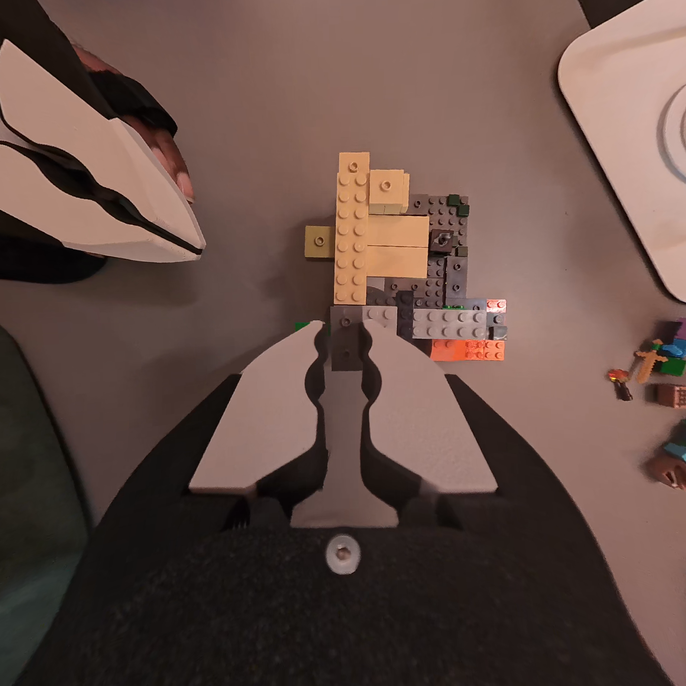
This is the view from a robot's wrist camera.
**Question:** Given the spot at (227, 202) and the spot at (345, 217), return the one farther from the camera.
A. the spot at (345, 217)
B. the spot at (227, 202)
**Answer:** B. the spot at (227, 202)

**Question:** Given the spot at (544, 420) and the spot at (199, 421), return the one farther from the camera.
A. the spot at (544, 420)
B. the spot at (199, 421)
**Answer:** A. the spot at (544, 420)

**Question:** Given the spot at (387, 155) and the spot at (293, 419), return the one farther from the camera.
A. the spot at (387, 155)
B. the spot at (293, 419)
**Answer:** A. the spot at (387, 155)

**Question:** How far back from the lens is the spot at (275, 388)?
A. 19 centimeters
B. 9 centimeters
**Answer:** B. 9 centimeters

